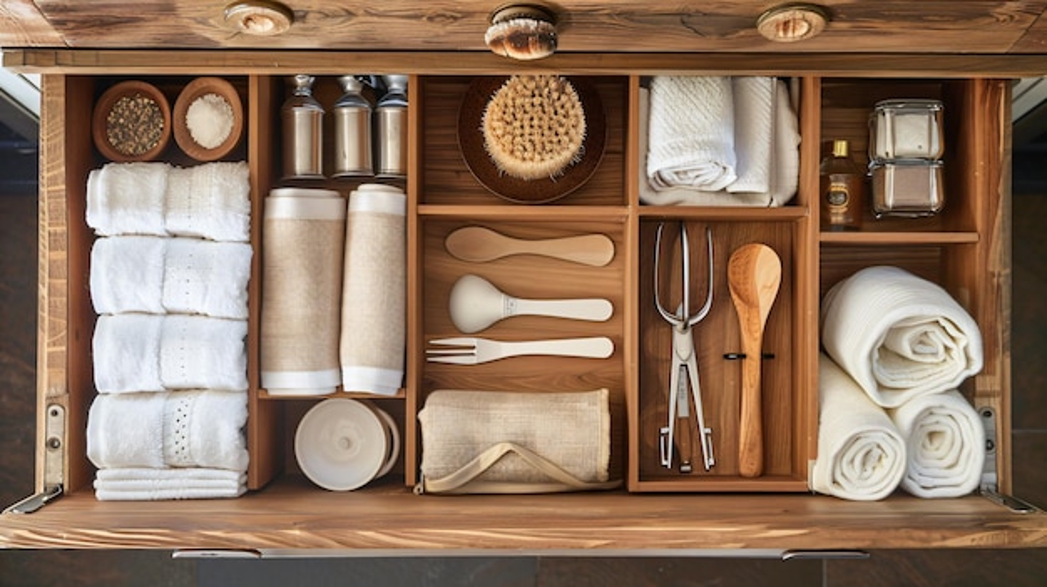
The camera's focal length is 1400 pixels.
Measured along its longest side, the stainless steel canister at [303, 131] is about 0.10 meters.
The length of the beige fabric roll at [375, 291] is about 0.21 meters.
Measured end to end, the metal tong is approximately 0.26 meters.
